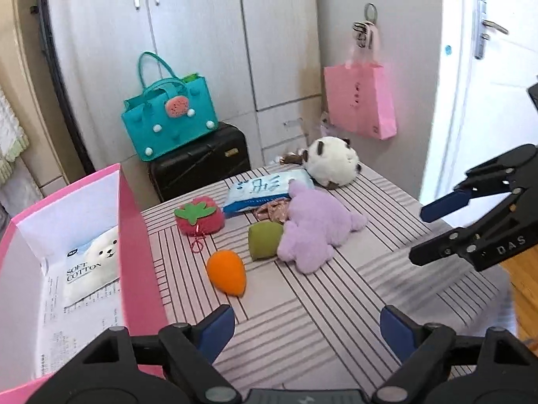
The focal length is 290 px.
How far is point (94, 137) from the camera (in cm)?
77.7
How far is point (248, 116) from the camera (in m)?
1.102
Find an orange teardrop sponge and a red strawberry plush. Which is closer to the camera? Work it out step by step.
Orange teardrop sponge: pixel (225, 267), depth ≈ 27.5 cm
Red strawberry plush: pixel (201, 211), depth ≈ 34.0 cm
Depths: 27.5 < 34.0
Closer: orange teardrop sponge
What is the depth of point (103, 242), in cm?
32.5
